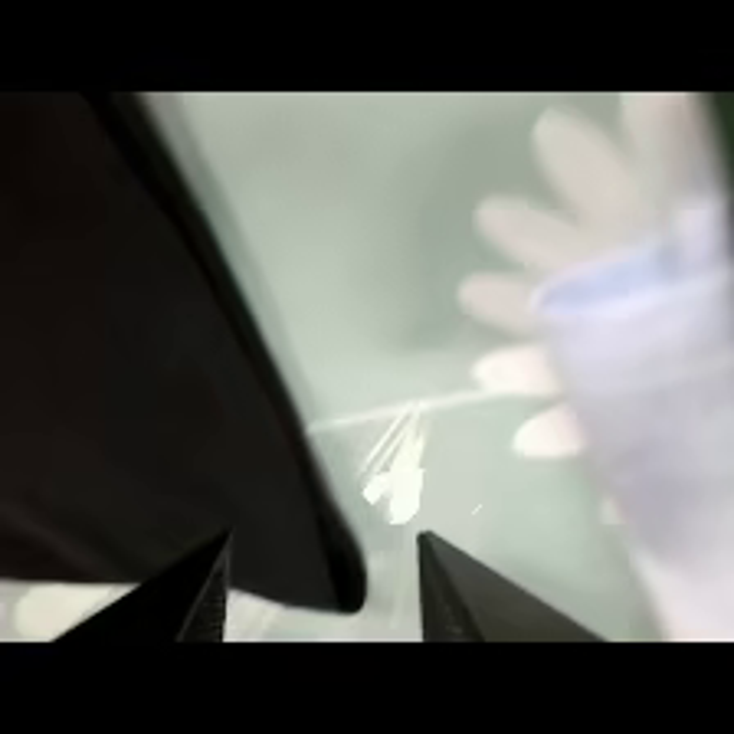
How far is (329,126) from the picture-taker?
18.1cm

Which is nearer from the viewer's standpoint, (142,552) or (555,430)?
(555,430)

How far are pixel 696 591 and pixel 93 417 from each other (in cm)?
20.9

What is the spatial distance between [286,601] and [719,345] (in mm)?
187

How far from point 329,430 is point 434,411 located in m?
0.037

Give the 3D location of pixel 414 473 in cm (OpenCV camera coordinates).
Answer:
(2.9, 2.0, 23.0)

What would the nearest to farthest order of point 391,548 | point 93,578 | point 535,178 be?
point 535,178, point 391,548, point 93,578

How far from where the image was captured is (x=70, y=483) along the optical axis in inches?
12.41

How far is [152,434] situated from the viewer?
27.3 centimetres

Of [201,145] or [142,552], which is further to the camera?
[142,552]

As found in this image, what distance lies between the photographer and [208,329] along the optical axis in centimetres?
23.3

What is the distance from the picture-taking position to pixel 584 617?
0.233 m

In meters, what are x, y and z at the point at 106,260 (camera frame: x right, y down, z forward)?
(-0.067, -0.046, 0.236)

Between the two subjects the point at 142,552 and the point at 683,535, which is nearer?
the point at 683,535

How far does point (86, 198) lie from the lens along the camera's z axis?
0.744ft

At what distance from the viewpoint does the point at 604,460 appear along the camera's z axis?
0.198m

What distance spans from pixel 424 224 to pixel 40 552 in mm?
266

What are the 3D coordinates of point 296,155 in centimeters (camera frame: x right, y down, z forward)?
(-0.6, -6.4, 18.9)

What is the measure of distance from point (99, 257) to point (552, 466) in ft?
0.495

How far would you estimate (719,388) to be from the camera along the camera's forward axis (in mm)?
174

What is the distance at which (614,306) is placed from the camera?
17.5 cm

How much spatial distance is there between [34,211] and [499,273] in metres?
0.148

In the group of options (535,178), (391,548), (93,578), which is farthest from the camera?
(93,578)
